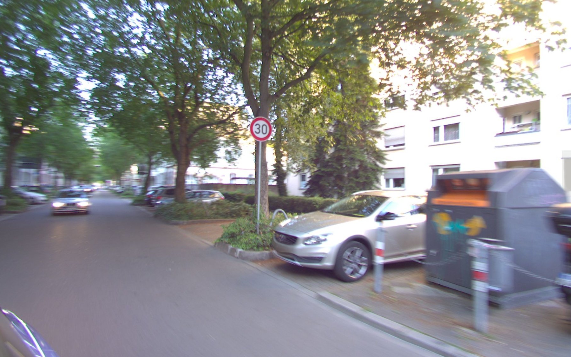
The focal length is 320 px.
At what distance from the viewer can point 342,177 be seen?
19694 millimetres

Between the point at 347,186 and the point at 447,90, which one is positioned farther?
the point at 347,186

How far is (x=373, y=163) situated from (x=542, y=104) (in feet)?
29.2

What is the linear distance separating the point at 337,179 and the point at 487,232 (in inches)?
609

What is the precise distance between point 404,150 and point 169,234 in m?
16.3

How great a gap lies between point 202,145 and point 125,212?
7.76m

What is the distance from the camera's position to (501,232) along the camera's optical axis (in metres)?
4.02

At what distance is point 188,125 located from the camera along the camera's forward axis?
1681 cm

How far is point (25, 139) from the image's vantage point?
65.9 feet

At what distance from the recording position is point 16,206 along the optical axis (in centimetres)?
1829

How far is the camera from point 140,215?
1940cm

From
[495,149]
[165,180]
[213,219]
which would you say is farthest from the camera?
[165,180]

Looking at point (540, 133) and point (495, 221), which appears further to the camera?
point (540, 133)

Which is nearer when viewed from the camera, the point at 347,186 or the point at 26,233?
the point at 26,233

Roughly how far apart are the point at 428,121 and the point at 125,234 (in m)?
18.0

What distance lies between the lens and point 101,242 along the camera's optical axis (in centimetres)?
907

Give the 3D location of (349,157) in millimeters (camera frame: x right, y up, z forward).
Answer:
(3763, 1233, 18783)

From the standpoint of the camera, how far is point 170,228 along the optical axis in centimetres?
1312

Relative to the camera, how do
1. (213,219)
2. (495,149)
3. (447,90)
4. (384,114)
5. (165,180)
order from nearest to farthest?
(447,90), (384,114), (213,219), (495,149), (165,180)

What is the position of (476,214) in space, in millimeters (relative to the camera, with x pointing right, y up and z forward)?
(2564, -470, 4264)

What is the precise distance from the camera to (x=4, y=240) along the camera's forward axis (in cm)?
912

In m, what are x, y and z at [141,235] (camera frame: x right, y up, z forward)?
(-4.85, -1.86, 10.64)

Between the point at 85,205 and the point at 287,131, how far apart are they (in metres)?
13.6
